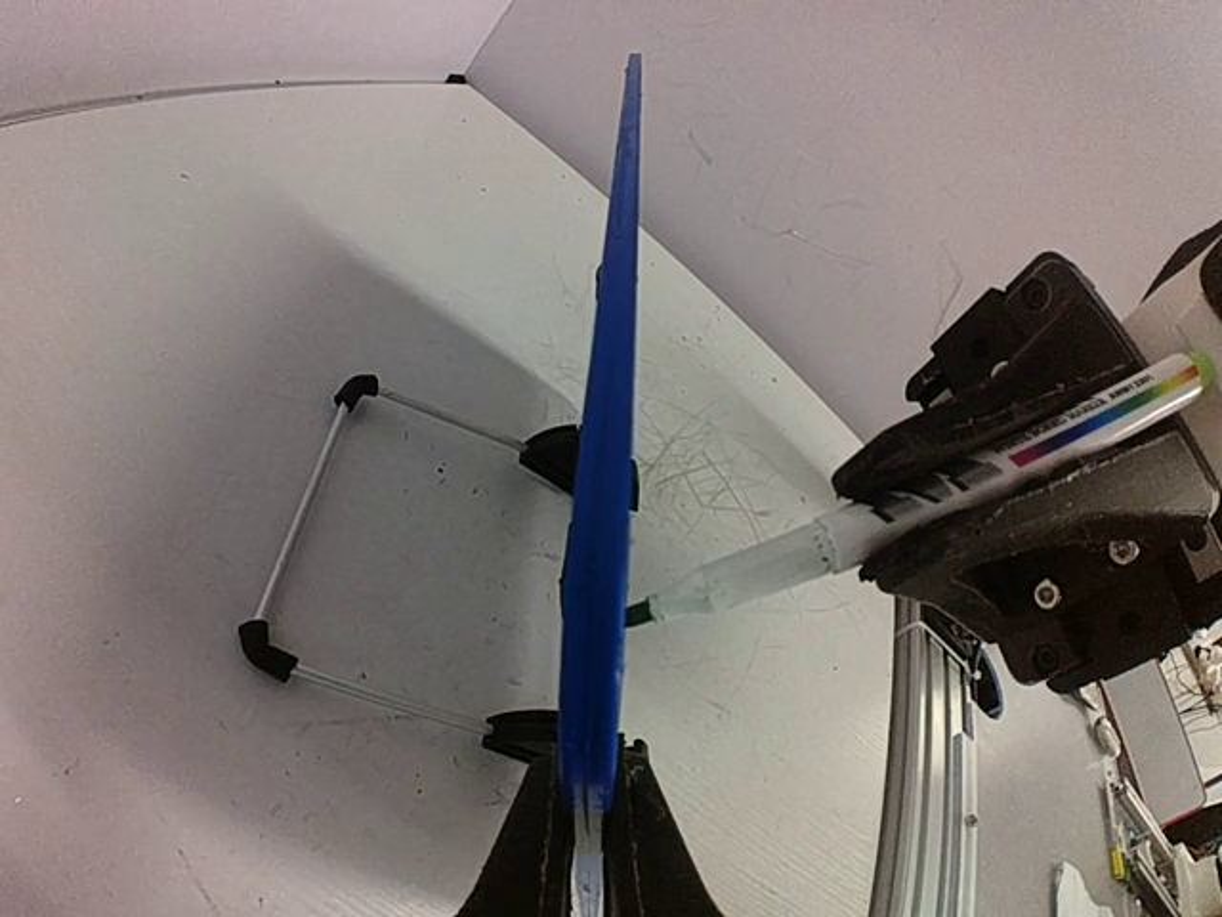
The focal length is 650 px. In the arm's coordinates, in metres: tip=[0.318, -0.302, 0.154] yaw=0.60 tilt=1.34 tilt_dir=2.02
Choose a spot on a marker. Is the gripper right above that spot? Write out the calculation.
Marker: at (829, 545)
Going straight down, the gripper lands at: (348, 878)
Error right in the image ≈ 0.014 m
Error up in the image ≈ 0.024 m
Image right, in the arm's axes = (cos(yaw), sin(yaw)) = (cos(0.60), sin(0.60)) = (0.825, 0.565)
Image up, in the arm's axes = (-sin(yaw), cos(yaw)) = (-0.565, 0.825)
Move = error right * image right + error up * image up = 0.014 * (0.825, 0.565) + 0.024 * (-0.565, 0.825) = (-0.002, 0.028) m
Target = tip + move = (0.318, -0.302) + (-0.002, 0.028) = (0.316, -0.274) m
Distance to move = sqrt((-0.002)^2 + 0.028^2) = 0.028 m
Lined up (within 0.02 m)? 0.028 >= 0.02, so no
